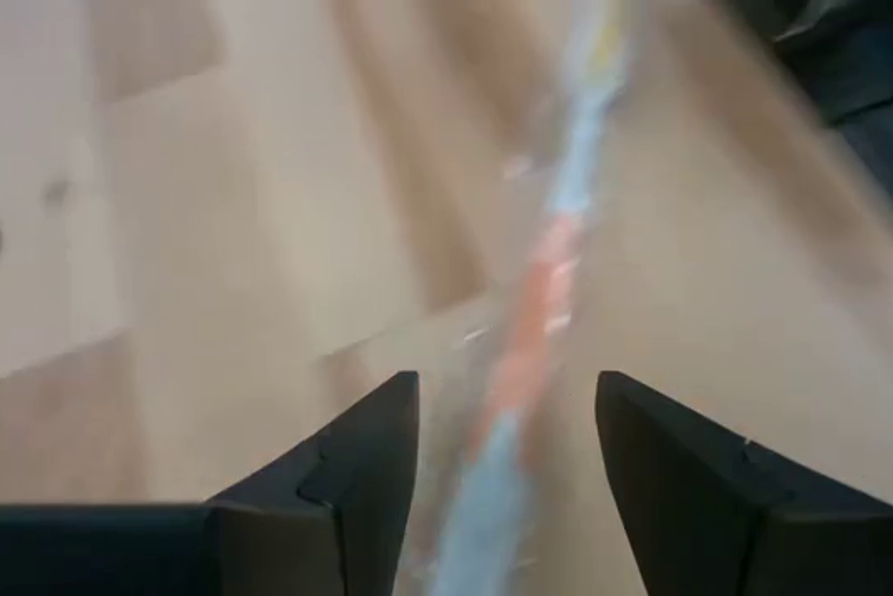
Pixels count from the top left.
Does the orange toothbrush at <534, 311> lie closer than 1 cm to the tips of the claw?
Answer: No.
